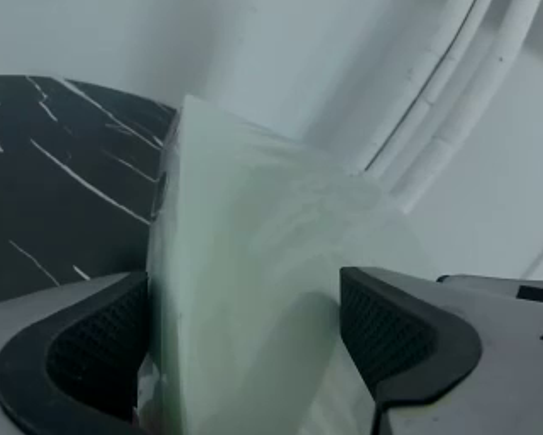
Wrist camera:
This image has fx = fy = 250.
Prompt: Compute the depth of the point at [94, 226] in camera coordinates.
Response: 179mm

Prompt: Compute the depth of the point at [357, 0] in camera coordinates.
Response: 641mm

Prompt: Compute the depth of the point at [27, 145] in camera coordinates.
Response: 173mm

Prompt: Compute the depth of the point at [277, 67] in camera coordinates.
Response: 635mm

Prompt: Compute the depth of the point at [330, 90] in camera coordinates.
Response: 945mm

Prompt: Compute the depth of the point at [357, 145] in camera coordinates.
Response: 788mm

